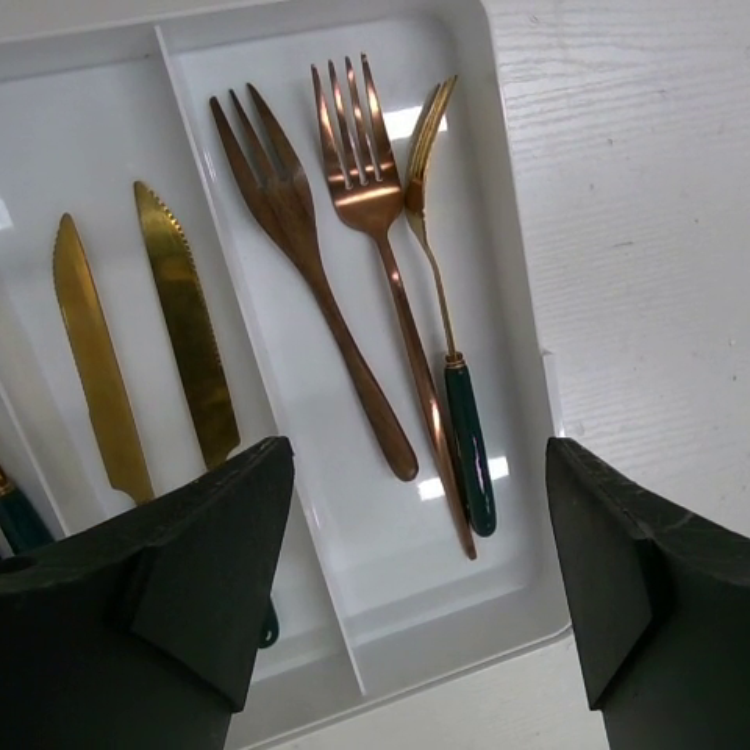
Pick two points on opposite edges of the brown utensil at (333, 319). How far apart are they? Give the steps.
True span ≈ 16.4 cm
Endpoints: (232, 91), (405, 480)
Span in pixels = √((405 − 232)² + (480 − 91)²) = 426 px
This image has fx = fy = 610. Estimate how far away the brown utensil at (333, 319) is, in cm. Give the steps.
Distance from the camera = focal length × true span / span in pixels = 610 × 16.4 / 426 = 23.5 cm
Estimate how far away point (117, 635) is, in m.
0.071
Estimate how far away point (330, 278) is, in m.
0.240
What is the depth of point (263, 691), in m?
0.276
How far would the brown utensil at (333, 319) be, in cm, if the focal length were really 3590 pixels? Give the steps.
Distance from the camera = focal length × true span / span in pixels = 3590 × 16.4 / 426 = 138.2 cm
